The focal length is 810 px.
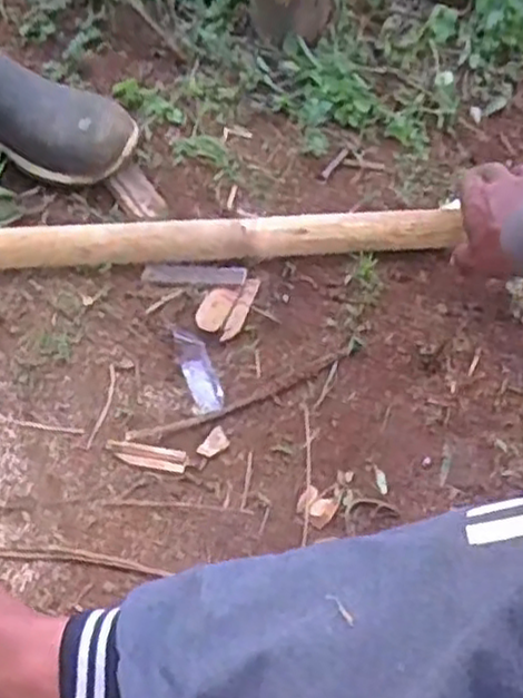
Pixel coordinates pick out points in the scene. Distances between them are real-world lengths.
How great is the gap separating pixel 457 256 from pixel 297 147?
0.231 meters

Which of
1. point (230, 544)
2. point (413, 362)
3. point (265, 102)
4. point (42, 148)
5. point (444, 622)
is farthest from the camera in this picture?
point (265, 102)

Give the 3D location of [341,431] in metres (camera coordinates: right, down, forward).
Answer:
(0.067, 0.069, 0.676)

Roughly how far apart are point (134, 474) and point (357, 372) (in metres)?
0.212

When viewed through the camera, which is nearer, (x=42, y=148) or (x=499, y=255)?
(x=499, y=255)

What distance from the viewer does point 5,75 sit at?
2.585ft

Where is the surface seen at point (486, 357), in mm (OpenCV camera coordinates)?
(198, 8, 713)

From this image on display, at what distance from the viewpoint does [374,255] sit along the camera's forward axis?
0.755 metres

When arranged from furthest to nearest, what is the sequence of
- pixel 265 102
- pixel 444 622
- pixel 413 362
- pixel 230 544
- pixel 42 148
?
pixel 265 102, pixel 42 148, pixel 413 362, pixel 230 544, pixel 444 622

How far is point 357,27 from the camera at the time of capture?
917mm

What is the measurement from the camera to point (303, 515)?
63.7 cm

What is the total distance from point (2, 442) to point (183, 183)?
323mm

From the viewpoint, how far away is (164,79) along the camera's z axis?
887 millimetres

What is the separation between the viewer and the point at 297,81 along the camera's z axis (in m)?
0.886

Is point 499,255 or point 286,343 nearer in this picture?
point 499,255

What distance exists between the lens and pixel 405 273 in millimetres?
764

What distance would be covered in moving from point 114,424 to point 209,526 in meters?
0.123

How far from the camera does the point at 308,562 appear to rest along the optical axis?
0.488 metres

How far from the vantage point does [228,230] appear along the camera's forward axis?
75.2 cm

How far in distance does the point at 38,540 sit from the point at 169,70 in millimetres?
526

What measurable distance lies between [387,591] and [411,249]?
408mm

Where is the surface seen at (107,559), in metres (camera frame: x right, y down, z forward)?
(-0.119, 0.163, 0.618)
